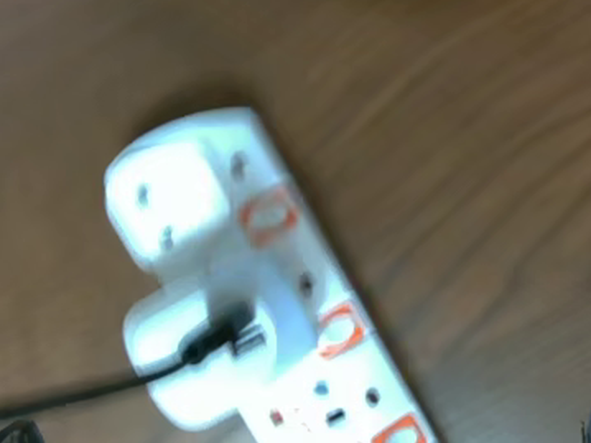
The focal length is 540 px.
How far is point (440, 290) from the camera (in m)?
0.24
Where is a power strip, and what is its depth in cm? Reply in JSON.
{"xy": [209, 213], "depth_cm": 21.1}
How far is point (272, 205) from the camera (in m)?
0.21
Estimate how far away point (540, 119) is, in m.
0.22
